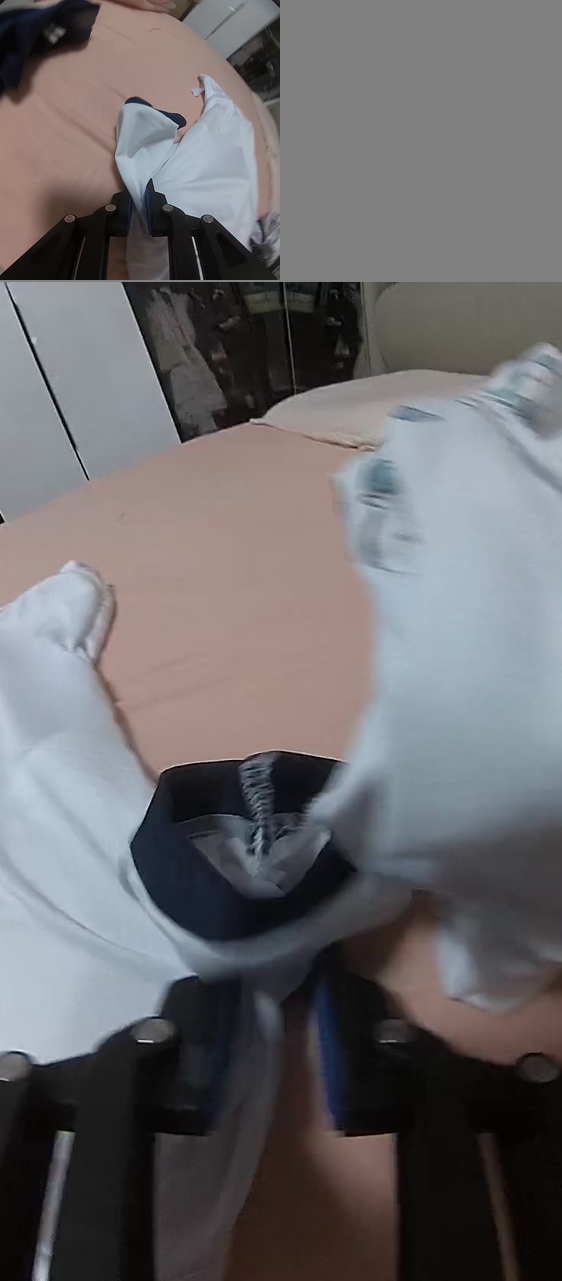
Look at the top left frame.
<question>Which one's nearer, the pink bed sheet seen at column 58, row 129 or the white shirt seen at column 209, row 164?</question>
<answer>Going with the pink bed sheet.</answer>
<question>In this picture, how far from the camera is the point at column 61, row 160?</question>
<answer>About 107 mm from the camera.</answer>
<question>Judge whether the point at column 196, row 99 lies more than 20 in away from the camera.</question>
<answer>No</answer>
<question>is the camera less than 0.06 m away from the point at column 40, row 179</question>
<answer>No</answer>
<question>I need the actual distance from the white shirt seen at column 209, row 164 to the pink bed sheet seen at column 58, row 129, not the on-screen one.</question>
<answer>My estimate is 199 mm.</answer>
